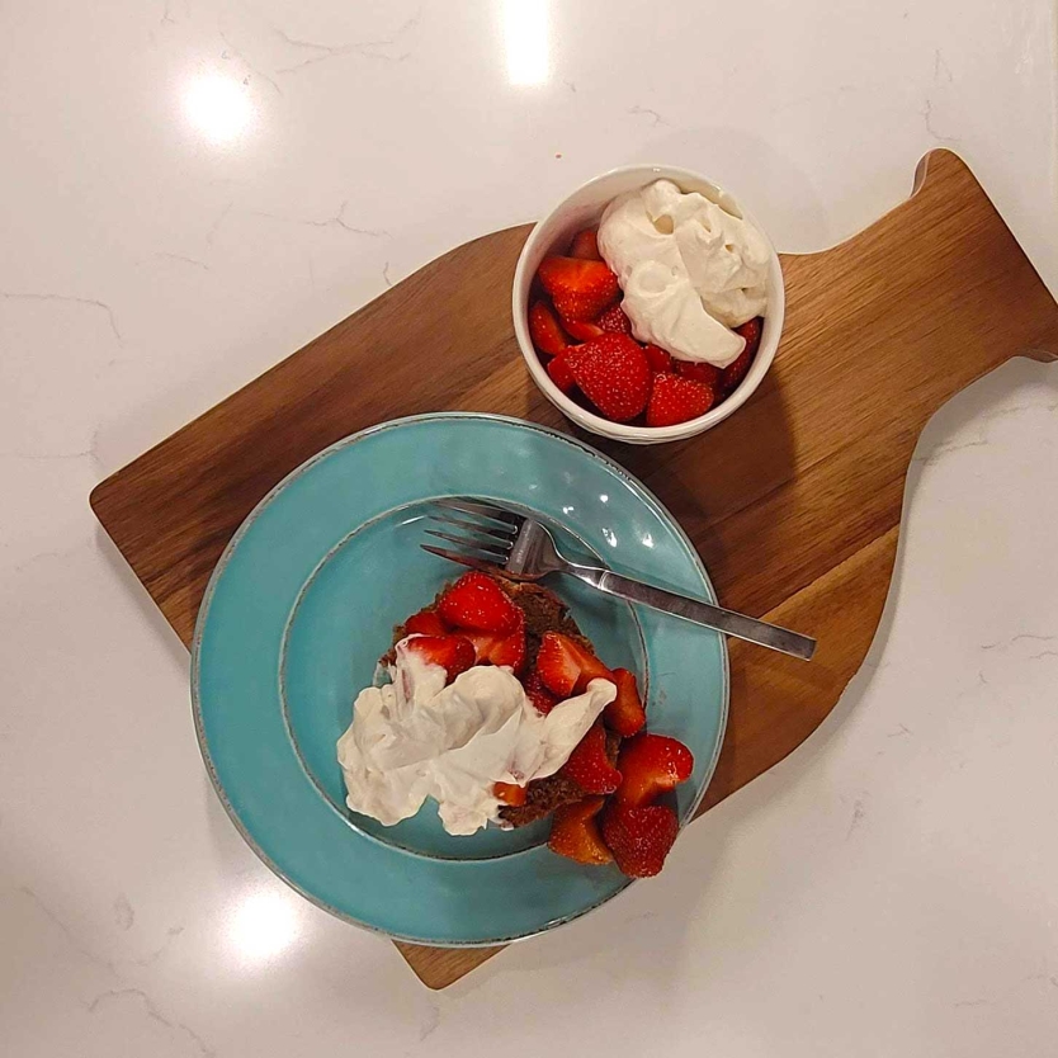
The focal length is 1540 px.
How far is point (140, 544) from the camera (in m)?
0.74
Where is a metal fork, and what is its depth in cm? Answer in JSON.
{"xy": [542, 556], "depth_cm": 72.2}
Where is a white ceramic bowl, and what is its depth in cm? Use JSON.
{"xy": [590, 216], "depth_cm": 68.6}
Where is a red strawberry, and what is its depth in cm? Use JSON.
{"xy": [613, 376], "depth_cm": 66.2}
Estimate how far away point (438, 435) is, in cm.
71.5
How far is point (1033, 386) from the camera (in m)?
0.80
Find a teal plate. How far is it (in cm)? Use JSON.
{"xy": [340, 627], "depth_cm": 73.7}
